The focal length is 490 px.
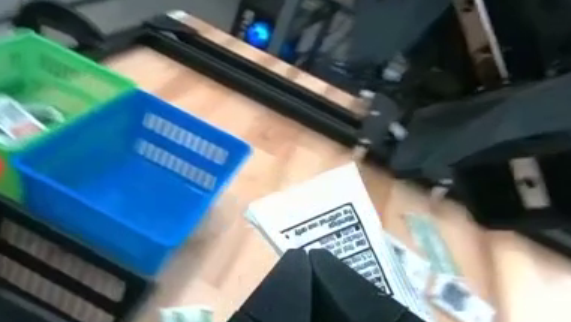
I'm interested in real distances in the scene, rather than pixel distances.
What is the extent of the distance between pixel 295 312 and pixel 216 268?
11.40 inches

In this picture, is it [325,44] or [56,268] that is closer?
[56,268]

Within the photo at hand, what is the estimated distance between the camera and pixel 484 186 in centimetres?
22.5

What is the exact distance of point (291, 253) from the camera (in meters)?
0.102

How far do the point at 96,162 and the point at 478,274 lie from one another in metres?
0.375

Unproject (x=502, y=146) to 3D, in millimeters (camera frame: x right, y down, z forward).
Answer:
(84, -5, 191)

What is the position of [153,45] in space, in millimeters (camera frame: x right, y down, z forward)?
(-171, -149, 631)

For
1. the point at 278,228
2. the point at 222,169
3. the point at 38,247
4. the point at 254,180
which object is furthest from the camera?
the point at 254,180

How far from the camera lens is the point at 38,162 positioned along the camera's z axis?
30.3 cm

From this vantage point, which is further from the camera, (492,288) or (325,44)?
(325,44)

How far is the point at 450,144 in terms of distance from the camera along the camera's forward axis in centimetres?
15.3

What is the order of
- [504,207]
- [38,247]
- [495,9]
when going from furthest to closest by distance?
[38,247] → [504,207] → [495,9]

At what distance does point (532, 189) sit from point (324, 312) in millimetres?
159

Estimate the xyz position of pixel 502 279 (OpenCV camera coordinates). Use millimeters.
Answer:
(220, 121, 495)

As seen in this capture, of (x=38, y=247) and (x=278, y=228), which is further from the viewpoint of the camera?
(x=38, y=247)

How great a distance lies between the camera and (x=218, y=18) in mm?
3529

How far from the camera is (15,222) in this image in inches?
9.99

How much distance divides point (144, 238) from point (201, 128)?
0.496 ft

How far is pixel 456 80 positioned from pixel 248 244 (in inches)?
9.01

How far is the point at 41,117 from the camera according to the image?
406 mm

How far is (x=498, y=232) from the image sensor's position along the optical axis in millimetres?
581

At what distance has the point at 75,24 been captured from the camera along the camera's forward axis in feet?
1.732

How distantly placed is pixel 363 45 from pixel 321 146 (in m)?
0.446
